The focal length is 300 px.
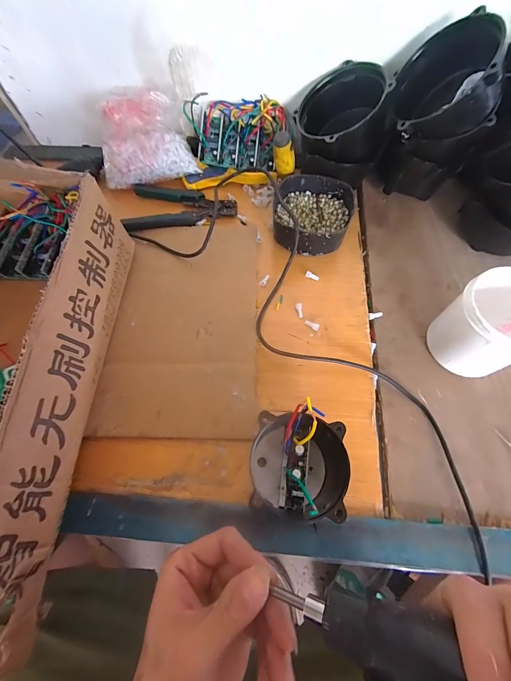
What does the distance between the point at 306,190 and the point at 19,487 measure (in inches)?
20.49

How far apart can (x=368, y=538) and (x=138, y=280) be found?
17.27 inches

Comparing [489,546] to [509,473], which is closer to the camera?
[489,546]

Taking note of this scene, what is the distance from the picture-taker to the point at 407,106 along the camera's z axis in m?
0.442

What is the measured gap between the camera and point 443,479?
0.336 meters

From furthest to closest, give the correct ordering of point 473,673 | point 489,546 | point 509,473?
point 509,473 > point 489,546 > point 473,673

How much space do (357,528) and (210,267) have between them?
0.383 metres

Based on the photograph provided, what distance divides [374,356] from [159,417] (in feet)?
0.951

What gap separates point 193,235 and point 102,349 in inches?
9.11

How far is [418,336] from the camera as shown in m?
0.406

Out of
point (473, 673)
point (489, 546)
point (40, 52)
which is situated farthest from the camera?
point (40, 52)

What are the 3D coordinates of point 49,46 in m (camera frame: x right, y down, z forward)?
(-0.323, -0.461, 0.466)

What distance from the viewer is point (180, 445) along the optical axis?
355mm

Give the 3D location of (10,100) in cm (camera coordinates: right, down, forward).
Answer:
(-44.2, -43.3, 53.7)

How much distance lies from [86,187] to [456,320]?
1.491 feet

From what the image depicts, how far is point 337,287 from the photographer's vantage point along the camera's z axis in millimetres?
443

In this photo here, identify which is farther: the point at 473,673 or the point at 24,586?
the point at 24,586

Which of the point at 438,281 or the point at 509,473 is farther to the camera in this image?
the point at 438,281

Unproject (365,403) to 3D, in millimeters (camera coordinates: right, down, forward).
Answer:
(136, 78, 370)

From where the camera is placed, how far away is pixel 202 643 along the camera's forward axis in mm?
174

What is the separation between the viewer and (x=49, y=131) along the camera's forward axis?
1.907ft

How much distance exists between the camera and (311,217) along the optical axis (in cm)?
46.8

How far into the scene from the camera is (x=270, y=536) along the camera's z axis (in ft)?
1.024
